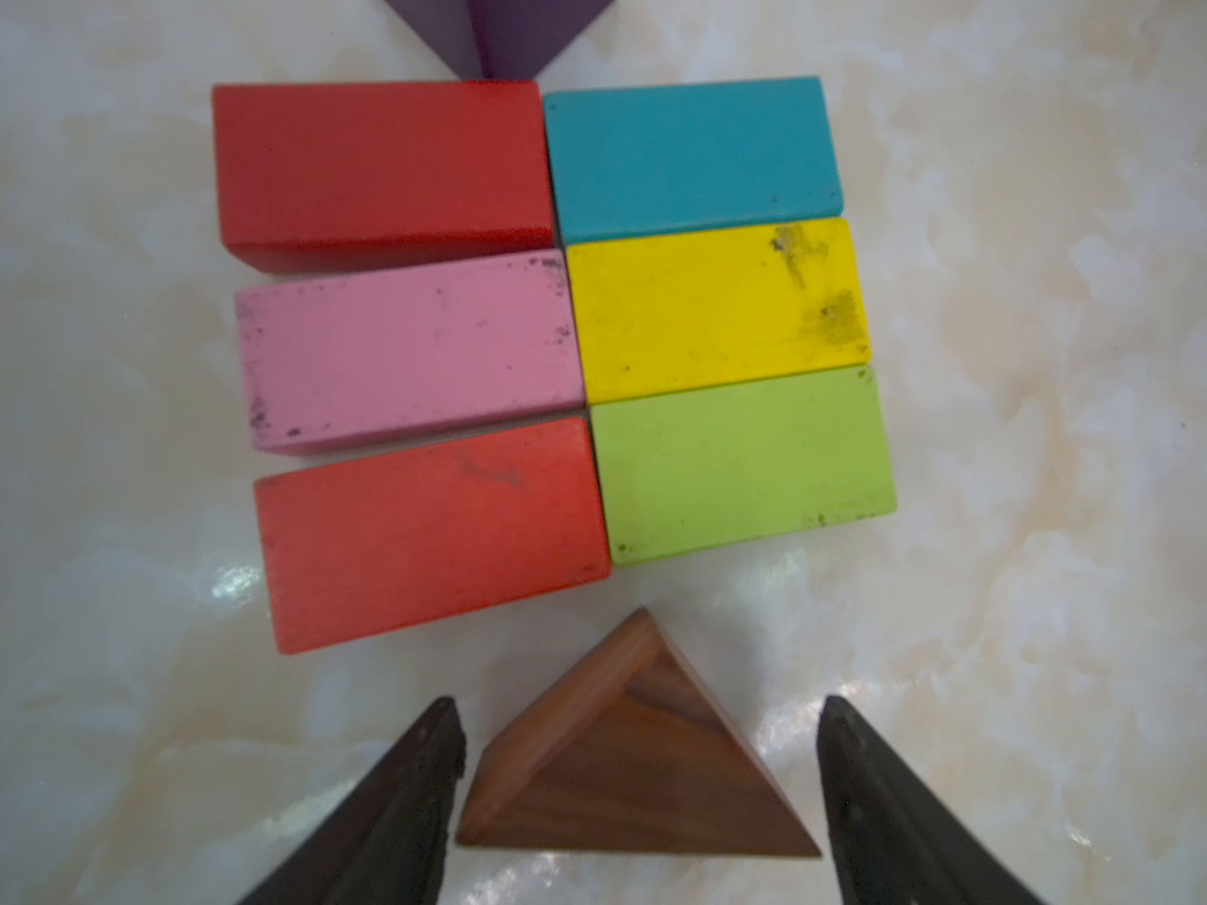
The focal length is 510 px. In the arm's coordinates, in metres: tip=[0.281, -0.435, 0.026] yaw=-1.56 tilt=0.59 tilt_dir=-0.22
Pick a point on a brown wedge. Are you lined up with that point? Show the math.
Brown wedge: pixel (631, 774)
Going straight down, the gripper lands at: (643, 727)
Gap right in the image ≈ -0.004 m
Gap up in the image ≈ -0.002 m
Image right, in the arm's axes = (cos(yaw), sin(yaw)) = (cos(-1.56), sin(-1.56)) = (0.011, -1.000)
Image up, in the arm's axes = (-sin(yaw), cos(yaw)) = (1.000, 0.011)
Move = gap right * image right + gap up * image up = -0.004 * (0.011, -1.000) + (-0.002) * (1.000, 0.011) = (-0.002, 0.004) m
Goal = tip + move = (0.281, -0.435) + (-0.002, 0.004) = (0.279, -0.431) m
Length of the move = sqrt((-0.002)^2 + 0.004^2) = 0.004 m
Lined up (within 0.02 m)? 0.004 < 0.02, so yes
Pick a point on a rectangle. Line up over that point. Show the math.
Rectangle: pixel (553, 345)
Going straight down, the gripper lands at: (643, 727)
Gap right in the image ≈ -0.017 m
Gap up in the image ≈ 0.067 m
Image right, in the arm's axes = (cos(yaw), sin(yaw)) = (cos(-1.56), sin(-1.56)) = (0.011, -1.000)
Image up, in the arm's axes = (-sin(yaw), cos(yaw)) = (1.000, 0.011)
Move = gap right * image right + gap up * image up = -0.017 * (0.011, -1.000) + 0.067 * (1.000, 0.011) = (0.067, 0.018) m
Goal = tip + move = (0.281, -0.435) + (0.067, 0.018) = (0.348, -0.417) m
Length of the move = sqrt(0.067^2 + 0.018^2) = 0.069 m
Lined up to begin with (within 0.02 m)? 0.069 >= 0.02, so no
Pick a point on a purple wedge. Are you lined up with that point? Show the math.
Purple wedge: pixel (488, 30)
Going straight down, the gripper lands at: (643, 727)
Gap right in the image ≈ -0.030 m
Gap up in the image ≈ 0.121 m
Image right, in the arm's axes = (cos(yaw), sin(yaw)) = (cos(-1.56), sin(-1.56)) = (0.011, -1.000)
Image up, in the arm's axes = (-sin(yaw), cos(yaw)) = (1.000, 0.011)
Move = gap right * image right + gap up * image up = -0.030 * (0.011, -1.000) + 0.121 * (1.000, 0.011) = (0.121, 0.031) m
Goal = tip + move = (0.281, -0.435) + (0.121, 0.031) = (0.402, -0.404) m
Length of the move = sqrt(0.121^2 + 0.031^2) = 0.125 m
Lined up (within 0.02 m)? 0.125 >= 0.02, so no
